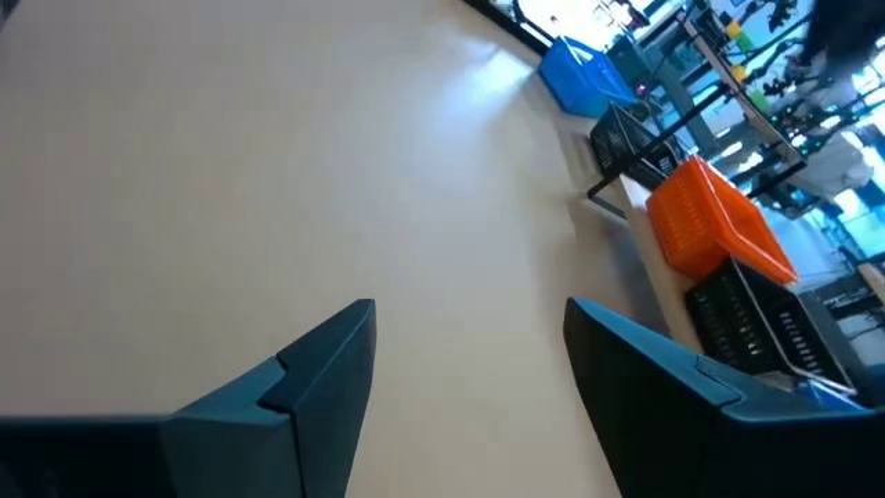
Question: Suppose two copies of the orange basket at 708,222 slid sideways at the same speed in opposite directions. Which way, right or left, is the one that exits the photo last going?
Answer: Left

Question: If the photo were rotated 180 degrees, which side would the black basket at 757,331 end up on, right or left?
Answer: Left

